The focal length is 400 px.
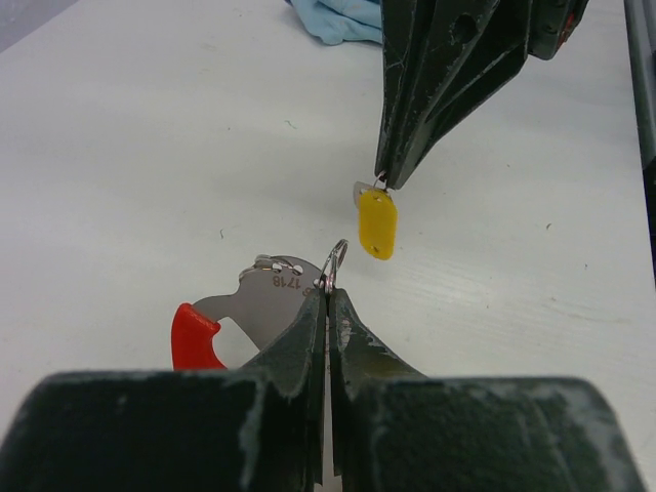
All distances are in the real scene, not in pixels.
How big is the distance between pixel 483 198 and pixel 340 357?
26.9 cm

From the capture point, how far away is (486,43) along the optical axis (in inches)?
6.04

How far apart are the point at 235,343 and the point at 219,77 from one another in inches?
12.01

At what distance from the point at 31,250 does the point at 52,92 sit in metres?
0.217

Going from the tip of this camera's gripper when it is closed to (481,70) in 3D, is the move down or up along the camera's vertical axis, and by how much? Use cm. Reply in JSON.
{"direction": "up", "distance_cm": 8.9}

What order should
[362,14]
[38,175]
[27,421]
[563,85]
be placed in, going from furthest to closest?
[362,14] > [563,85] > [38,175] > [27,421]

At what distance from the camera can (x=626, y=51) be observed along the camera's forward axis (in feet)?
1.424

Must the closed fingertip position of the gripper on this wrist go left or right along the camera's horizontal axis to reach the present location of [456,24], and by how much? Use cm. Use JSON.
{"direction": "right", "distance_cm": 4.2}

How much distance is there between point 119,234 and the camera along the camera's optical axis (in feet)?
1.021

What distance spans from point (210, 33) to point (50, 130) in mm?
217

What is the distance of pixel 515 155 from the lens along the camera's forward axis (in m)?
0.346

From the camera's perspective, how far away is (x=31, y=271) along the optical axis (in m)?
0.294

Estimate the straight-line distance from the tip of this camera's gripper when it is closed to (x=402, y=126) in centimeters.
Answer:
7.6

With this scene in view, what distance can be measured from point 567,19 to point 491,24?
28 millimetres

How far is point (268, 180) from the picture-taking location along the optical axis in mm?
338

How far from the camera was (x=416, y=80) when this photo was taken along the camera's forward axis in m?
0.149

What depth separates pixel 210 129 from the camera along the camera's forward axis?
380 millimetres

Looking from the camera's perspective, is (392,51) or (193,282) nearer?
(392,51)

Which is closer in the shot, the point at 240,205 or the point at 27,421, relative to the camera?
the point at 27,421

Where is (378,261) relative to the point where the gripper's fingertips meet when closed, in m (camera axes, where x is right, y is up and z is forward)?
(0.034, 0.007, 0.139)

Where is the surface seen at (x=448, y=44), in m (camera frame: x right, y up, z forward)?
(0.038, 0.067, 0.133)

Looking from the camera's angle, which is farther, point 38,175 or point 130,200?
point 38,175

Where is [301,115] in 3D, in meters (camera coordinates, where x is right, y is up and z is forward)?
(-0.031, 0.126, 0.387)

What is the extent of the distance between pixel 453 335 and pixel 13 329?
0.293 m

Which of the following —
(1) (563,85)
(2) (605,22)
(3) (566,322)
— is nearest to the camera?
(3) (566,322)

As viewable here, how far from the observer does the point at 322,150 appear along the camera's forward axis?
0.357 meters

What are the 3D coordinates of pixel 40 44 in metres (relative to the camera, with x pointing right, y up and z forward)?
(-0.358, 0.244, 0.482)
